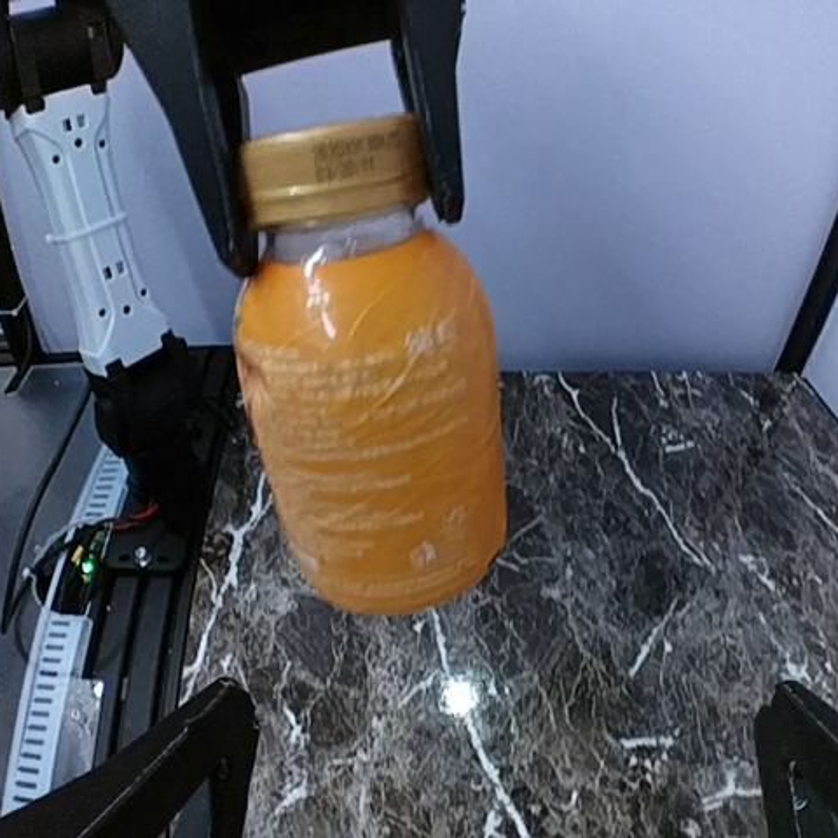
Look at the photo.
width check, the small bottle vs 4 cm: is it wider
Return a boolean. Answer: True
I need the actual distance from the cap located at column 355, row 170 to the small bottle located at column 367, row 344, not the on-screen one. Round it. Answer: The distance is about 3 cm.
